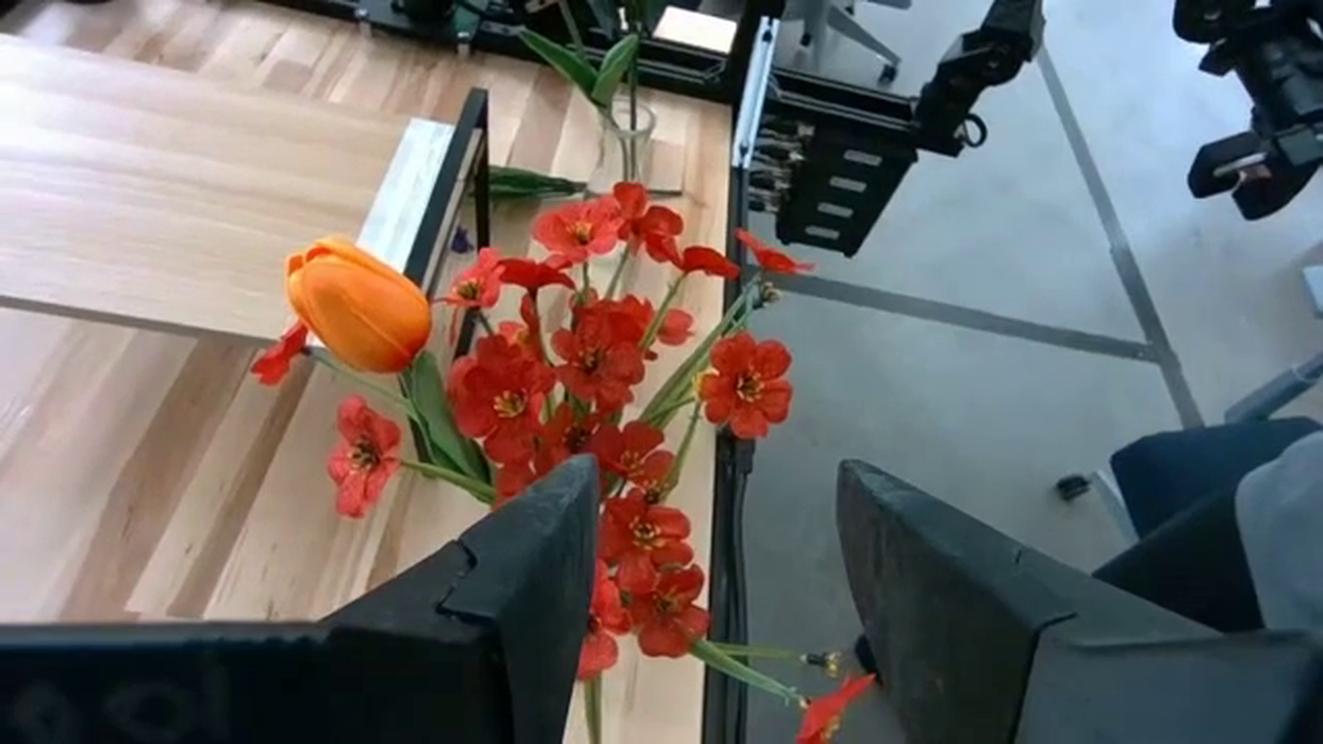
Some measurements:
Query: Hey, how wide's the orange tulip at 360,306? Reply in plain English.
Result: 2.8 cm or so.
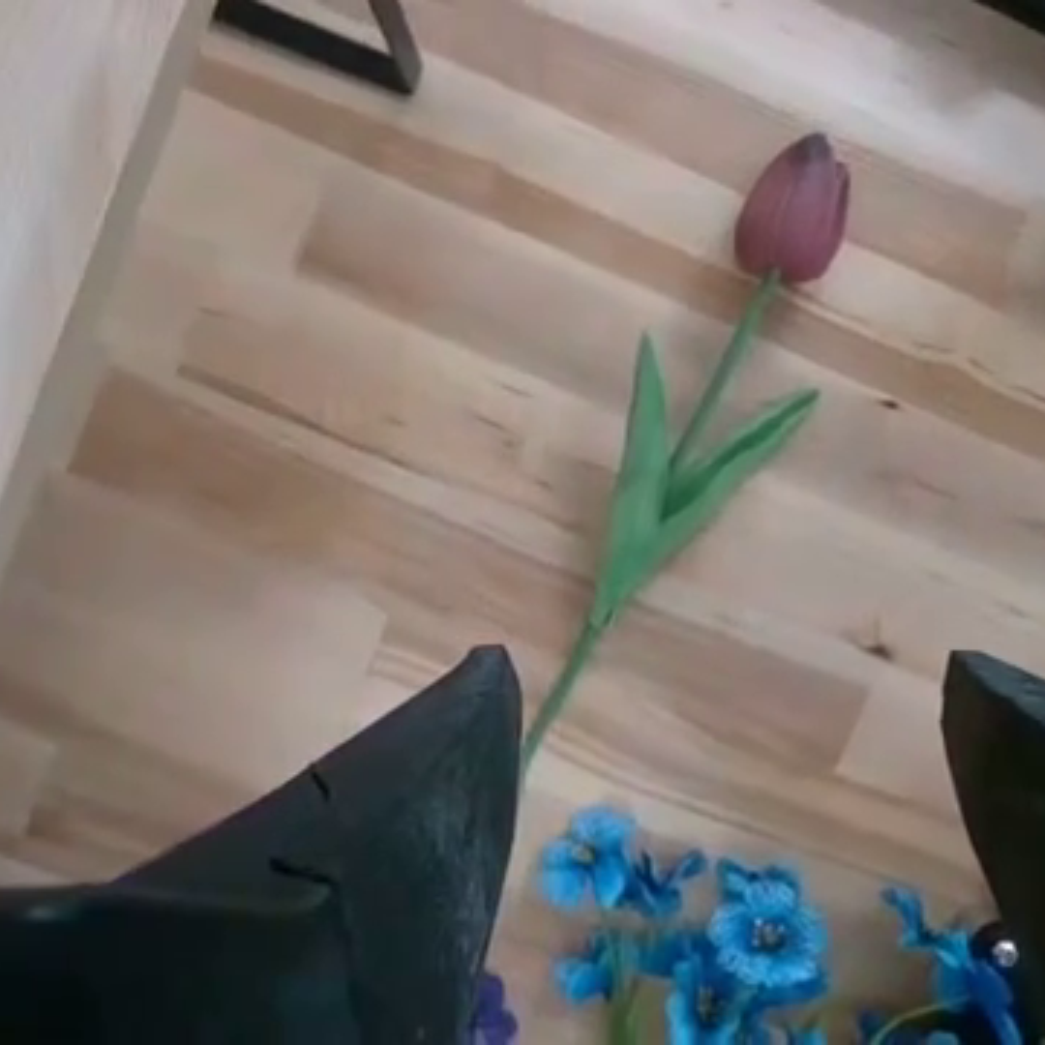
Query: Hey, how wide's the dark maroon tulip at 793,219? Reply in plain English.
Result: 3.4 cm or so.
